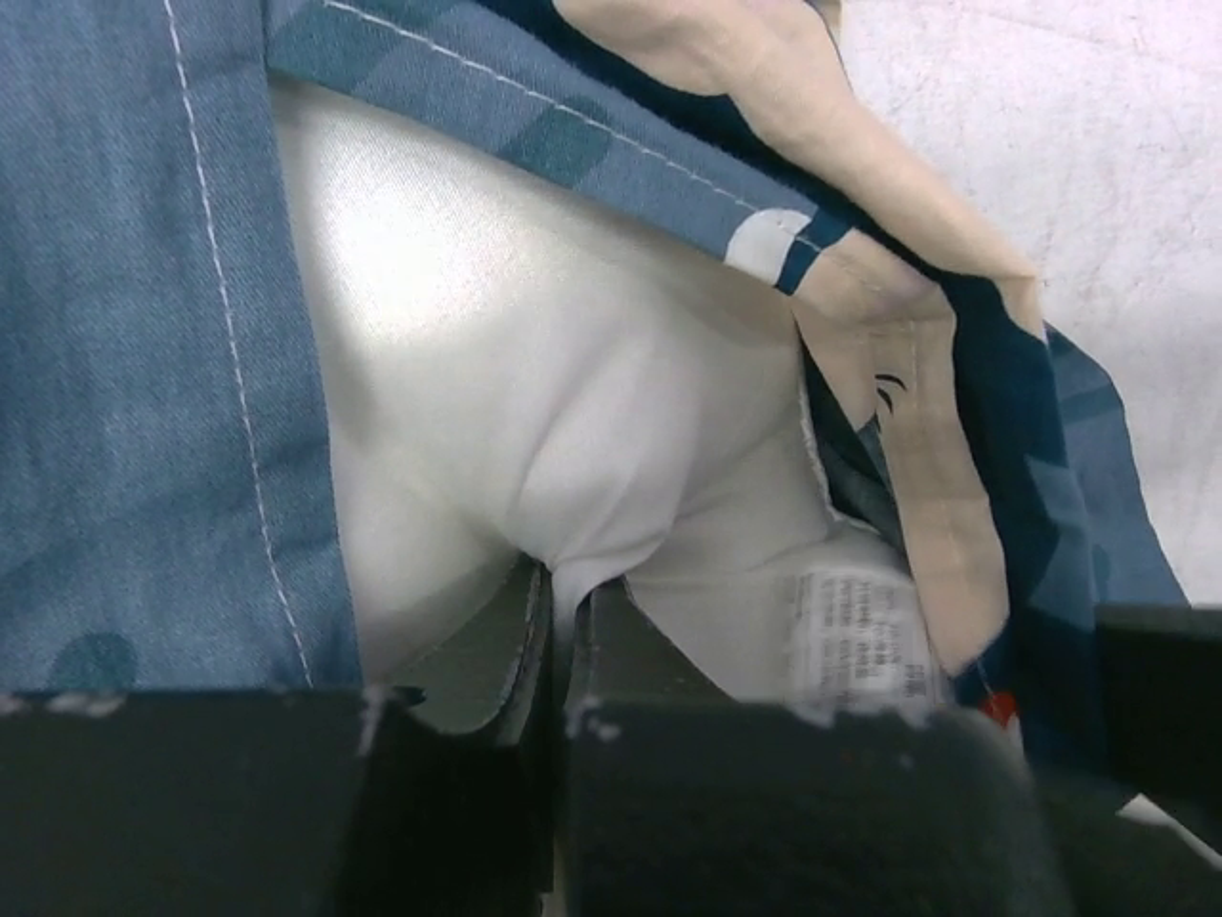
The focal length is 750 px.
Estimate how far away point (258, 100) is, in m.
0.105
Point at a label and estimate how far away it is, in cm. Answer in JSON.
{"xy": [860, 640], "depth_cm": 14.7}
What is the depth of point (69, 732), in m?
0.032
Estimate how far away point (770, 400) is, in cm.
15.2
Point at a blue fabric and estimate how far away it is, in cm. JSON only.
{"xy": [172, 549], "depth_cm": 11.3}
